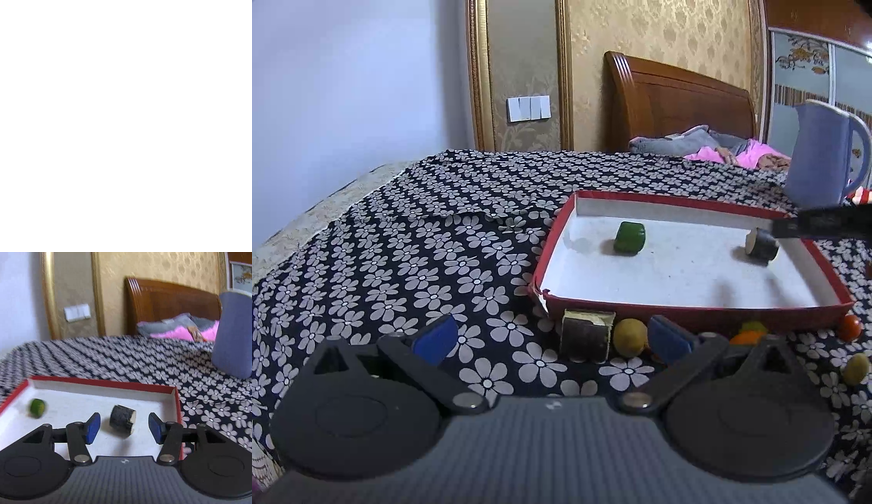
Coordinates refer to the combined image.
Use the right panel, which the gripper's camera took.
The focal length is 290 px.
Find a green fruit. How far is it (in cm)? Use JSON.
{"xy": [629, 238], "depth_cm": 29.1}
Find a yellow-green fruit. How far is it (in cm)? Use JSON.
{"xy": [629, 337], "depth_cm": 18.9}
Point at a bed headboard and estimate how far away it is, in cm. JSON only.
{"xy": [674, 104], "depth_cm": 129.9}
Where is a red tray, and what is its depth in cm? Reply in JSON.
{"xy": [697, 314], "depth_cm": 18.9}
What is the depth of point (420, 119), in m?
0.84
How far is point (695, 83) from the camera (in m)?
1.37
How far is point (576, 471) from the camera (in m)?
0.04
